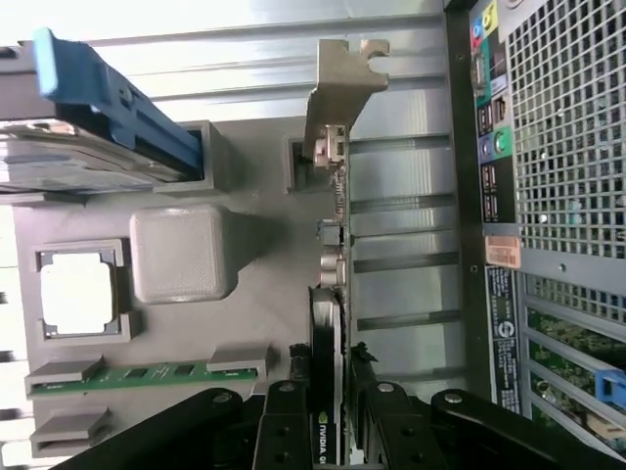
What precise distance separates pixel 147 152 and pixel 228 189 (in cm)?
10.4

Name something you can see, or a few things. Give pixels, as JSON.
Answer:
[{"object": "silver metal end bracket", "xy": [343, 83]}]

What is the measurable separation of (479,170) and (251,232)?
149 mm

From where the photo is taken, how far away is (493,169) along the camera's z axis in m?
0.226

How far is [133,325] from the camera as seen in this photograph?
0.801ft

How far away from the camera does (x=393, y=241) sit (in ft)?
0.858

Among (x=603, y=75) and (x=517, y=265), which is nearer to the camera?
(x=603, y=75)

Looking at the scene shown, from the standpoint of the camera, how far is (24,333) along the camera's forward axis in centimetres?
25.0

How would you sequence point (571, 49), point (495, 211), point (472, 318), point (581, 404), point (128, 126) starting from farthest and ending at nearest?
1. point (472, 318)
2. point (495, 211)
3. point (581, 404)
4. point (571, 49)
5. point (128, 126)

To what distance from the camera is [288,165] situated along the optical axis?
0.699 ft

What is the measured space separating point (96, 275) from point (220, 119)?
12.6cm

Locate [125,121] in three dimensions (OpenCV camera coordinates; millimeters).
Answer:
(-62, -39, 127)

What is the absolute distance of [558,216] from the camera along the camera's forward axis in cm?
17.2

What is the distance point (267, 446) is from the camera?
0.255 feet

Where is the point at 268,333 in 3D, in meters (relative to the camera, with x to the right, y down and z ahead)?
(-0.029, 0.062, 0.257)

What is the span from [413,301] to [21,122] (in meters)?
0.230

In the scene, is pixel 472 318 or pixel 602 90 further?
pixel 472 318

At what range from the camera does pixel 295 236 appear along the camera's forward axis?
256 millimetres
